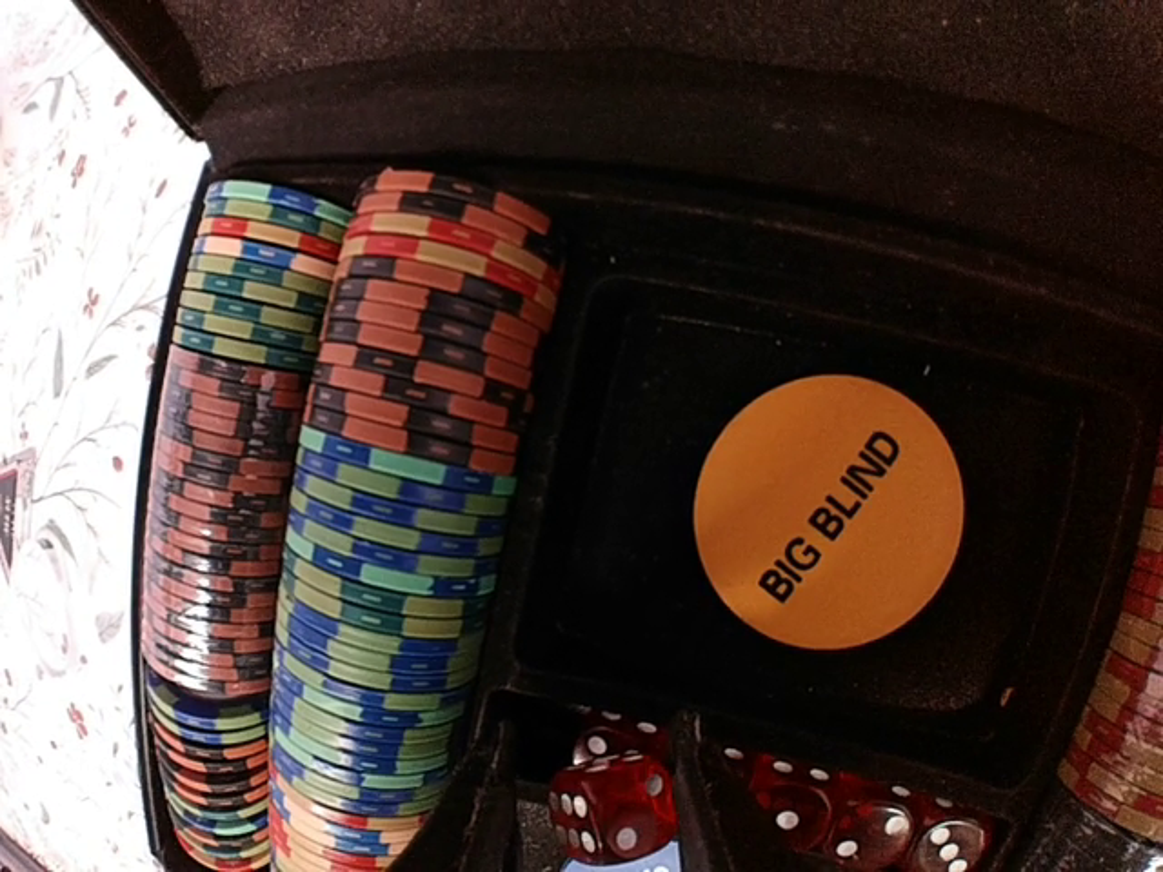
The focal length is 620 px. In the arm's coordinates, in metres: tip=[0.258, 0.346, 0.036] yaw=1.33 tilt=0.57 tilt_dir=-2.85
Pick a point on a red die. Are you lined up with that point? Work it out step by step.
Red die: at (611, 803)
Where the gripper would land: (595, 745)
Offset right in the picture ≈ 0.005 m
Offset up in the picture ≈ -0.007 m
Picture right, in the arm's axes = (cos(yaw), sin(yaw)) = (cos(1.33), sin(1.33)) = (0.238, 0.971)
Picture up, in the arm's axes = (-sin(yaw), cos(yaw)) = (-0.971, 0.238)
Move = offset right · picture right + offset up · picture up = 0.005 · (0.238, 0.971) + (-0.007) · (-0.971, 0.238) = (0.008, 0.003) m
New position = tip + move = (0.258, 0.346) + (0.008, 0.003) = (0.266, 0.349) m
Length of the move = √(0.008² + 0.003²) = 0.009 m
Lined up (within 0.02 m)? 0.009 < 0.02, so yes
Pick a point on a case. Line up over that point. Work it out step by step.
Case: at (905, 195)
Where the gripper would land: (595, 745)
Offset right in the picture ≈ 0.050 m
Offset up in the picture ≈ 0.082 m
Picture right, in the arm's axes = (cos(yaw), sin(yaw)) = (cos(1.33), sin(1.33)) = (0.238, 0.971)
Picture up, in the arm's axes = (-sin(yaw), cos(yaw)) = (-0.971, 0.238)
Move = offset right · picture right + offset up · picture up = 0.050 · (0.238, 0.971) + 0.082 · (-0.971, 0.238) = (-0.068, 0.068) m
New position = tip + move = (0.258, 0.346) + (-0.068, 0.068) = (0.190, 0.414) m
Length of the move = √((-0.068)² + 0.068²) = 0.096 m
Lined up already (within 0.02 m)? 0.096 ≥ 0.02, so no
